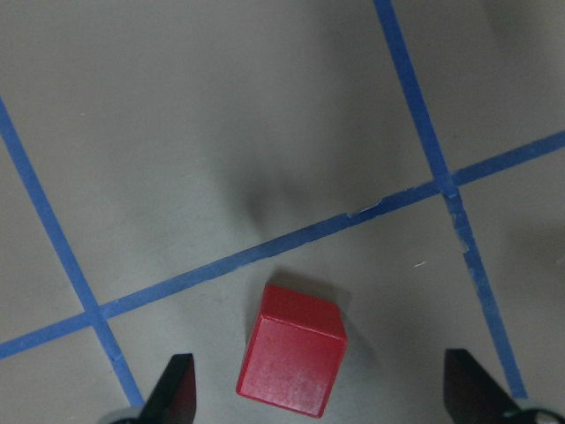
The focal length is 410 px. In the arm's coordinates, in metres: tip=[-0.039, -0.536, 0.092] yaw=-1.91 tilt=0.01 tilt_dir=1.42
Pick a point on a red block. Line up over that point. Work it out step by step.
Red block: at (295, 352)
Going straight down, the gripper lands at: (307, 285)
Error right in the image ≈ -0.008 m
Error up in the image ≈ -0.023 m
Image right, in the arm's axes = (cos(yaw), sin(yaw)) = (cos(-1.91), sin(-1.91)) = (-0.333, -0.943)
Image up, in the arm's axes = (-sin(yaw), cos(yaw)) = (0.943, -0.333)
Move = error right × image right + error up × image up = -0.008 × (-0.333, -0.943) + (-0.023) × (0.943, -0.333) = (-0.019, 0.015) m
Goal = tip + move = (-0.039, -0.536) + (-0.019, 0.015) = (-0.058, -0.521) m
Length of the move = √((-0.019)² + 0.015²) = 0.024 m
Lined up before the move (within 0.02 m)? 0.024 ≥ 0.02, so no
